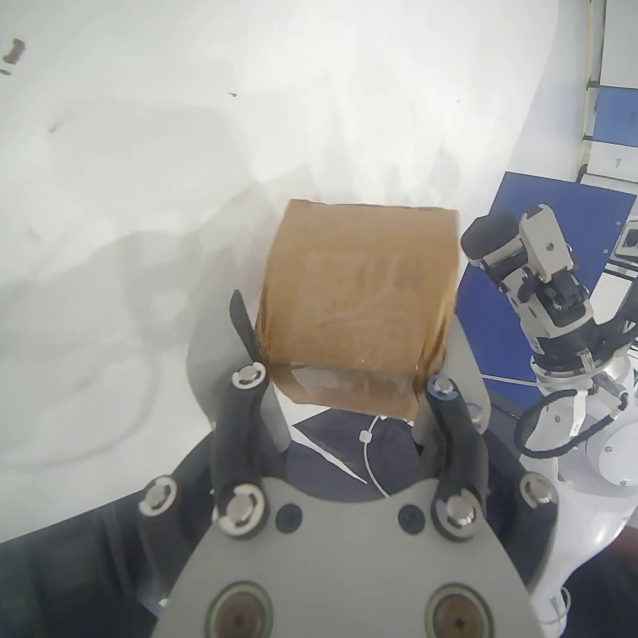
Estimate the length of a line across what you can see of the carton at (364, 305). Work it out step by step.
Real span ≈ 7.2 cm
Edges: (261, 290), (453, 318)
Span in the image = √((453 − 261)² + (318 − 290)²) = 194 px
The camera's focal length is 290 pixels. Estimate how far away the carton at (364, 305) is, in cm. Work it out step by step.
Depth = focal length × real span / span in the image = 290 × 7.2 / 194 = 10.8 cm
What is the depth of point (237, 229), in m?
0.157
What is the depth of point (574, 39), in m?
2.426
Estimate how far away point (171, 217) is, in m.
0.130
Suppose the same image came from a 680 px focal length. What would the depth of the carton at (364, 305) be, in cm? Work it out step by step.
Depth = focal length × real span / span in the image = 680 × 7.2 / 194 = 25.2 cm
